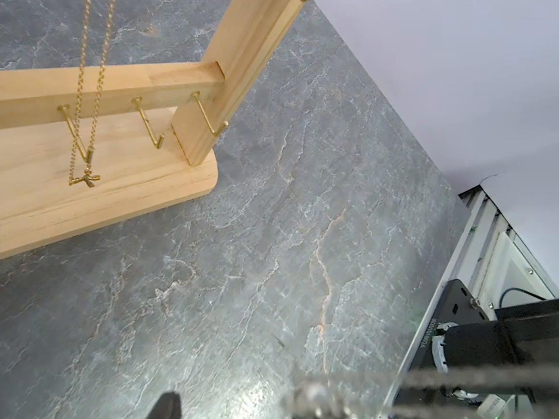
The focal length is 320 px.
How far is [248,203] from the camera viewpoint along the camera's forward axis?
1.002ft

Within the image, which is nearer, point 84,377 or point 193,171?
point 84,377

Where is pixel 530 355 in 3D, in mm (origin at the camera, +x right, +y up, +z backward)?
(185, -103, -268)

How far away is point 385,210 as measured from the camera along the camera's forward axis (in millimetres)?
422

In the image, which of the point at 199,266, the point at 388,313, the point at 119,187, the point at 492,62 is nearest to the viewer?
the point at 119,187

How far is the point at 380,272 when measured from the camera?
1.218 feet

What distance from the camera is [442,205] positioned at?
50.6cm

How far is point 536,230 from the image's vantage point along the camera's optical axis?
1.939ft

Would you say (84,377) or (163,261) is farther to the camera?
(163,261)

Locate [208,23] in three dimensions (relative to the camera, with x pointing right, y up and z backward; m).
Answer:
(-0.085, 0.201, -0.375)

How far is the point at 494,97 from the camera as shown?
53.6 cm

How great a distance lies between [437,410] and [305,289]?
16.4 cm

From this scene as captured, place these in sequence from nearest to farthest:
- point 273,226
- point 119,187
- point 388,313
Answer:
point 119,187 → point 273,226 → point 388,313

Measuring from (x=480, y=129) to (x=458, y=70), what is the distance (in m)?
0.093

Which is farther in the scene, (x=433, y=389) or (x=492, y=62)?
(x=492, y=62)

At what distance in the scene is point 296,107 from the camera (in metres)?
0.405

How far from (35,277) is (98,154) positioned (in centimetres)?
9.3

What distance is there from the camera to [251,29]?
0.624ft

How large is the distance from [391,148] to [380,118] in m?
0.048

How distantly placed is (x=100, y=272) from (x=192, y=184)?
0.320 feet

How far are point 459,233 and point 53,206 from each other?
50.4cm

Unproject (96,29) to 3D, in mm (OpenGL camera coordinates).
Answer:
(-169, 155, -283)

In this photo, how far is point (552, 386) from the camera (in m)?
0.249
